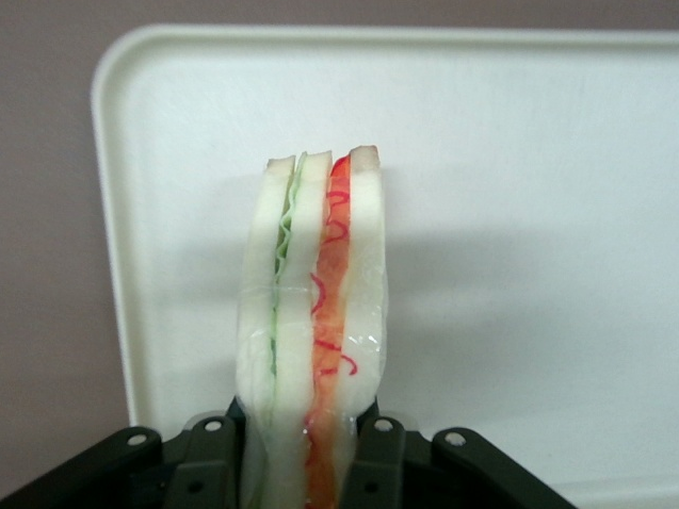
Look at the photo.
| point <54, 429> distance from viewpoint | 21.3 cm |
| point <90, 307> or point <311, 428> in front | point <311, 428> |
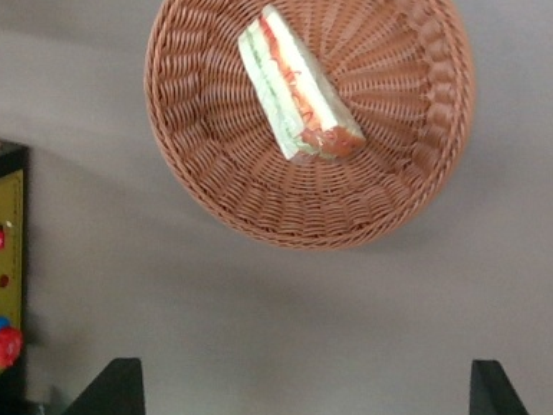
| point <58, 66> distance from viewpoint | 58.6 cm |
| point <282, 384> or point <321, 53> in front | point <321, 53> |
